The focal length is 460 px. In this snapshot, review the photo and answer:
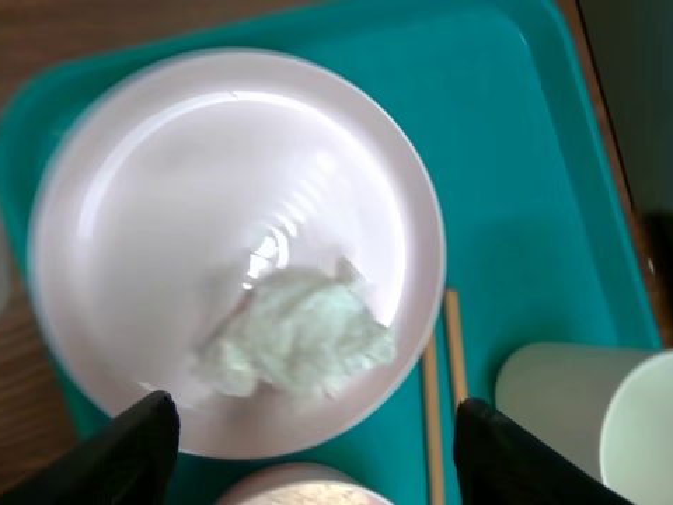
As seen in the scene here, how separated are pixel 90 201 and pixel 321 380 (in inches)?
5.12

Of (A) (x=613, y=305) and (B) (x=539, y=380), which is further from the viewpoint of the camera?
(A) (x=613, y=305)

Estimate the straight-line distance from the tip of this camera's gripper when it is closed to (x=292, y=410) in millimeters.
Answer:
134

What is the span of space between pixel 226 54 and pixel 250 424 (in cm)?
17.1

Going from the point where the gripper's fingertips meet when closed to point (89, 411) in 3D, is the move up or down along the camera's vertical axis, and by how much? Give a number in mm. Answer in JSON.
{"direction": "down", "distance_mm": 36}

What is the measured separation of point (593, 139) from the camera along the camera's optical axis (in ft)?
0.866

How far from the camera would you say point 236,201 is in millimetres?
220

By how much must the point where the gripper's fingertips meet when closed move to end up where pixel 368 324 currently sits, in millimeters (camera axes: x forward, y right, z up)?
(102, 18, 3)

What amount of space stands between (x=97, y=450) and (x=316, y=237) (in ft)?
0.560

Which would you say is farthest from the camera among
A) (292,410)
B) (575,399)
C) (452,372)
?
(452,372)

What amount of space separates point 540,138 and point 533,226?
52 mm

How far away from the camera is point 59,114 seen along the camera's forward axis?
0.201 metres

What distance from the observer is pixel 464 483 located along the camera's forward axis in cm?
9.1

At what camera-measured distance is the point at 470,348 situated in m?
0.255

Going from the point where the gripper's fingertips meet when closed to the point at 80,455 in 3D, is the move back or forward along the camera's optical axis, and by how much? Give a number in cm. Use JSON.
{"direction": "back", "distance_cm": 3.1}

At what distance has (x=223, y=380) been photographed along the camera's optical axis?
0.702 feet

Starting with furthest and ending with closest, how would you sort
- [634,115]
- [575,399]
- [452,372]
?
[634,115]
[452,372]
[575,399]

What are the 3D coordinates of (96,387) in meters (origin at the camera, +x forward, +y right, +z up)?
(0.191, -0.103, -0.058)

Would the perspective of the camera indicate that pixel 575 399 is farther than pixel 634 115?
No

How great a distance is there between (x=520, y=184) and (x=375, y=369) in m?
0.136

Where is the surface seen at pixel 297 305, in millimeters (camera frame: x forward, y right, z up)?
(193, -16, -22)

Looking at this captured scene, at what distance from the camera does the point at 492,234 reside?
0.852 ft

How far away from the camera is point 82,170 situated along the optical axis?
0.633 feet

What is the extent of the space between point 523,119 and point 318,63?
123 mm

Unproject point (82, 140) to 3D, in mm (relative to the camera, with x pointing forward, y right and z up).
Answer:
(189, -109, 48)

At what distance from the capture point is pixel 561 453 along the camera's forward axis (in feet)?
0.646

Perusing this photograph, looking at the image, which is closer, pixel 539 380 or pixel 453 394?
pixel 539 380
